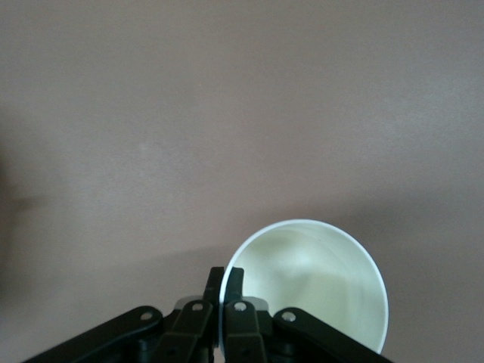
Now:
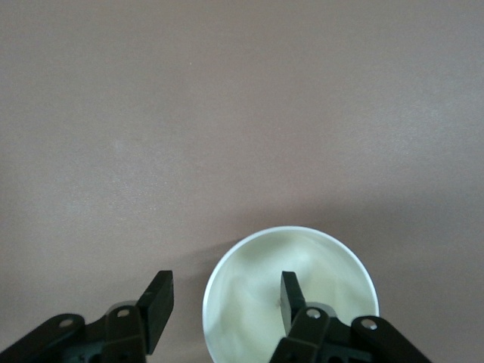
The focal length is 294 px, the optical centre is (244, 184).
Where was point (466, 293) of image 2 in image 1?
[409, 266]
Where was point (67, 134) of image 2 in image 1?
[104, 138]
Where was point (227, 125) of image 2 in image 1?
[228, 133]
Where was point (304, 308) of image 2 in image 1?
on the gripper
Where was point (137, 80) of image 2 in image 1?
[158, 97]
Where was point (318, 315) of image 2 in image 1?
on the gripper
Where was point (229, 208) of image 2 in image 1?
[228, 197]
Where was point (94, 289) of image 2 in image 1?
[126, 257]
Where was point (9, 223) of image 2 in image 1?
[61, 206]
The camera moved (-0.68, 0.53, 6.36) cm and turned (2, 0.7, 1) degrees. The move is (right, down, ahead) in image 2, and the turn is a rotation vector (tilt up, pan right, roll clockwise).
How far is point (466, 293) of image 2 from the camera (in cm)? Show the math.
Same point in image 1: (409, 266)
Lens distortion: small
Corrected for the turn = (409, 266) rotated by (-2, -0.7, -1) degrees = (407, 274)
Shift in x = 407 − 466 = -59 px
Pixels from centre = 407 − 244 = 163 px
Depth = (focal length × move right − pixels from centre × move ahead) / shift = (294 × (-0.68) − 163 × 6.36) / (-59) = (-199.92 − 1036.68) / (-59) = -1236.6 / (-59) = 21.0 cm
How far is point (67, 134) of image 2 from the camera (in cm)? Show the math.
Same point in image 1: (104, 138)
Lens distortion: small
Corrected for the turn = (104, 138) rotated by (-2, -0.7, -1) degrees = (100, 151)
Shift in x = 100 − 67 = 33 px
Pixels from centre = 100 − 244 = -144 px
Depth = (focal length × move right − pixels from centre × move ahead) / shift = (294 × (-0.68) − (-144) × 6.36) / 33 = (-199.92 − (-915.84)) / 33 = 715.92 / 33 = 21.7 cm
